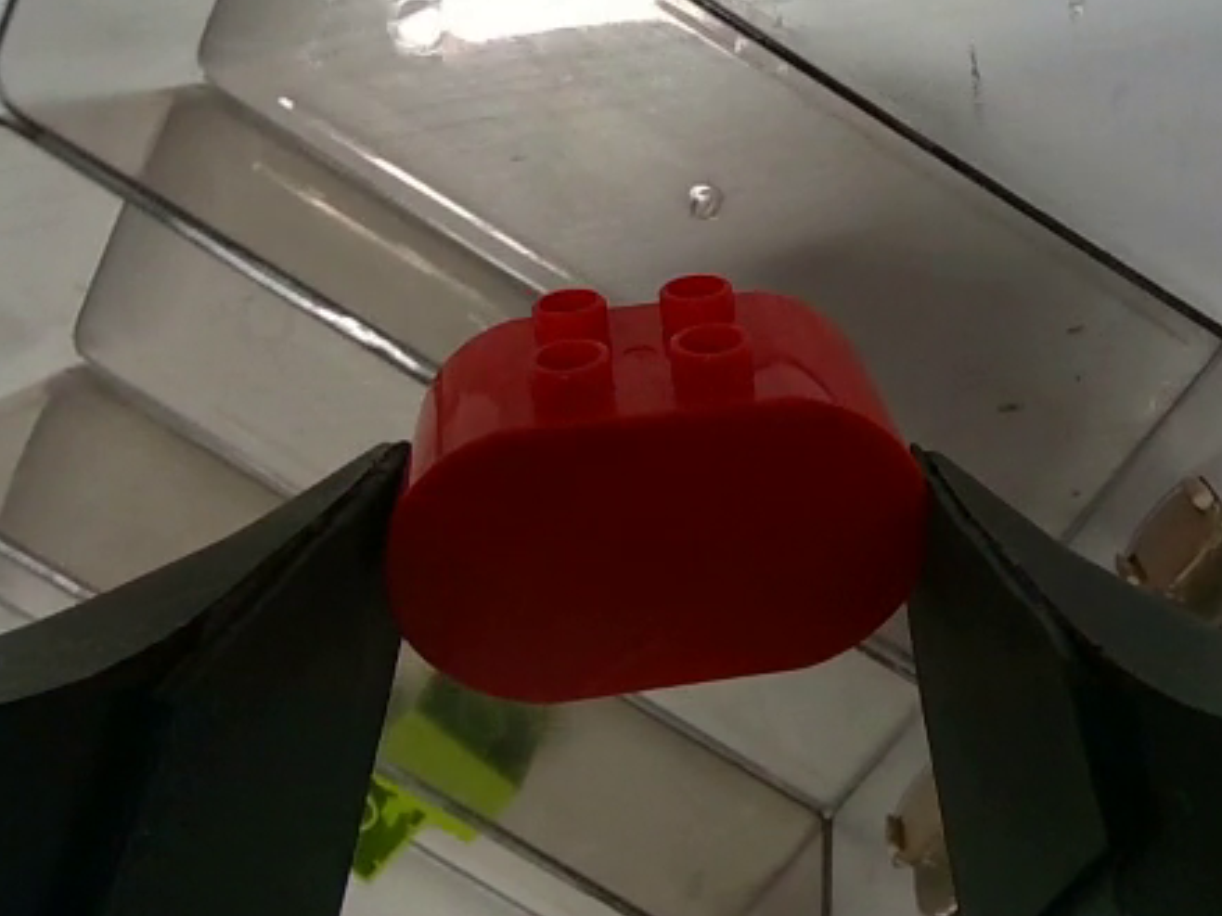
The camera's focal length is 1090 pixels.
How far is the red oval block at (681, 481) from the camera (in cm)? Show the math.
Actual size ≈ 5.7 cm
Endpoints: (397, 517), (908, 453)
Apparent size = √((908 - 397)² + (517 - 453)²) = 515 px
Distance from the camera = focal length · actual size / apparent size = 1090 · 5.7 / 515 = 12.1 cm
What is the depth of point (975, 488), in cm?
12.9
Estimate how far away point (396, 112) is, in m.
0.238
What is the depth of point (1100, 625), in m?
0.089
